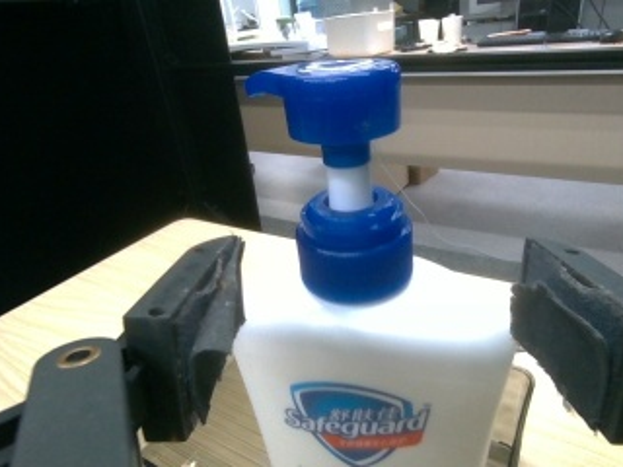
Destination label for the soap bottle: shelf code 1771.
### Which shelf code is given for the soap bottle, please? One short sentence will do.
The soap bottle should go to shelf code 1771.

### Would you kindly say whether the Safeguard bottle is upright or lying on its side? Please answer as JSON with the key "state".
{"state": "upright"}

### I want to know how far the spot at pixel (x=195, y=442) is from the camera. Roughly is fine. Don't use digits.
Thirteen inches.

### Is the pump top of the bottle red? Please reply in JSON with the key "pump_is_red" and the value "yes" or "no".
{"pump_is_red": "no"}

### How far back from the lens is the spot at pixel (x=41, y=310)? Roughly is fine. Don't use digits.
Twenty-one inches.

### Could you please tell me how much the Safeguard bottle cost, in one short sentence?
I'm afraid I can't tell the bottle's price from the photo.

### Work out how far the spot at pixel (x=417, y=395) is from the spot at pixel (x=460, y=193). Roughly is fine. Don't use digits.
Eighty-five inches.

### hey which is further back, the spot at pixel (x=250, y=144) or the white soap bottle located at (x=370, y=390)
The spot at pixel (x=250, y=144).

